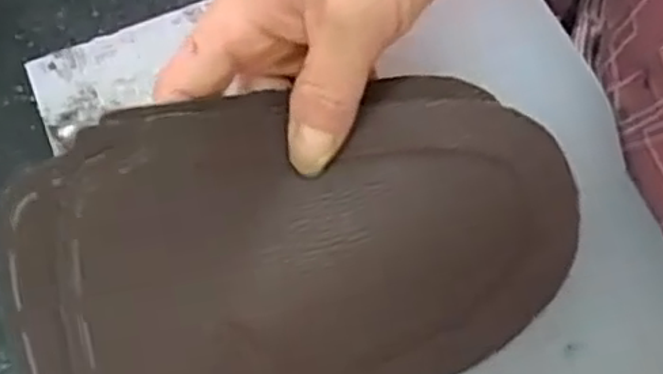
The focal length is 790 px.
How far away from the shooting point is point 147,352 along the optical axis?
23.9cm

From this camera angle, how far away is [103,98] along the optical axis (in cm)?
29.4

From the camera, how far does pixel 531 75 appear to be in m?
0.323

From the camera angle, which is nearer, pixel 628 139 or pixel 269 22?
pixel 269 22

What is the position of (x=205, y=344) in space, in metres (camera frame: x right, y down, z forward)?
(-0.039, 0.049, 0.245)

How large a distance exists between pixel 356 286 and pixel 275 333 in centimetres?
3.1

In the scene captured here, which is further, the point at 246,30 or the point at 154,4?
the point at 154,4

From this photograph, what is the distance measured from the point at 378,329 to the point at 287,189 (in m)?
0.054

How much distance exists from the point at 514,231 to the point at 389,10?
0.275 feet

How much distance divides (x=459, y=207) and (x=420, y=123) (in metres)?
0.031

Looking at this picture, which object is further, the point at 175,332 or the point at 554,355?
the point at 554,355

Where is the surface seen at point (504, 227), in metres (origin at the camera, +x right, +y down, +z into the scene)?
(0.055, 0.013, 0.270)

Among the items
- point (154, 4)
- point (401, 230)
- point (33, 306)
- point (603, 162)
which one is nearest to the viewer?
point (33, 306)

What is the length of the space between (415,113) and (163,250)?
95mm

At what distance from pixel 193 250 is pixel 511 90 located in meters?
0.148

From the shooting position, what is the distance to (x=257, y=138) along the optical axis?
25.9 cm

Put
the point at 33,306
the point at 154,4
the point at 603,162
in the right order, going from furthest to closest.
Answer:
the point at 154,4 > the point at 603,162 > the point at 33,306

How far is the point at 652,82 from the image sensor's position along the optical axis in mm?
268

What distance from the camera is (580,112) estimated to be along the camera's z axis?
1.033 feet

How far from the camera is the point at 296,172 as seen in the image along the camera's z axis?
263 mm

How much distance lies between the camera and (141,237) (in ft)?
0.786

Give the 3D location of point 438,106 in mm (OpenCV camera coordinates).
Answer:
(34, -27, 270)

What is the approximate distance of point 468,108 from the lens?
0.269 metres
